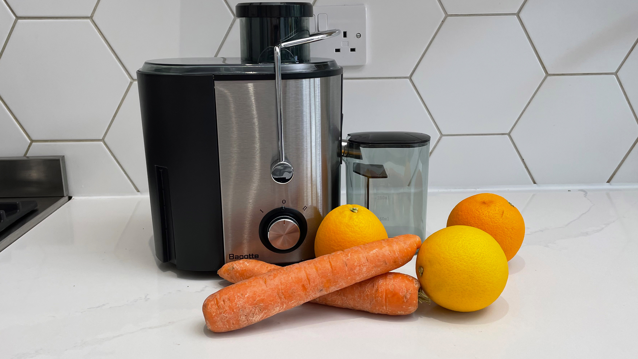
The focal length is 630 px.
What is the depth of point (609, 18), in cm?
89.4
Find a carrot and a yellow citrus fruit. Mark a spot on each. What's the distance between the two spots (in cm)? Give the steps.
Carrot: at (303, 282), depth ~ 59.1 cm
Yellow citrus fruit: at (462, 268), depth ~ 56.4 cm
Offset across the image ~ 14.4 cm
Depth offset = 59.1 - 56.4 = 2.7 cm
Straight-line distance = sqrt(offset across the image**2 + depth offset**2) = sqrt(14.4**2 + 2.7**2) = 14.7 cm
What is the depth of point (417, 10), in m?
0.878
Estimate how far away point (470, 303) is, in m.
0.573
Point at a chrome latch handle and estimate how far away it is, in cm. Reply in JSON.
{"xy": [283, 164], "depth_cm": 64.2}
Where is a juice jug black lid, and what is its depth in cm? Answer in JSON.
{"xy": [389, 139], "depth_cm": 71.0}
